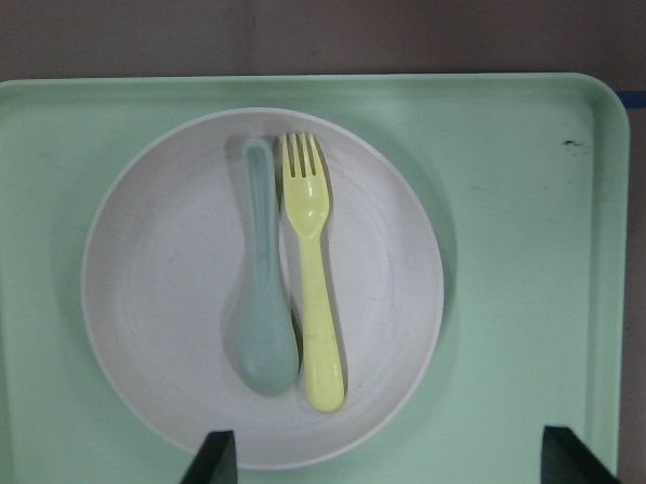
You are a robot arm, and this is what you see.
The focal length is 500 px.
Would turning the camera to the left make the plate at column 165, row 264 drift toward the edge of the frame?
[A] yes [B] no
B
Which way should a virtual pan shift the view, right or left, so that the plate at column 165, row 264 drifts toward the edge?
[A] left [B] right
B
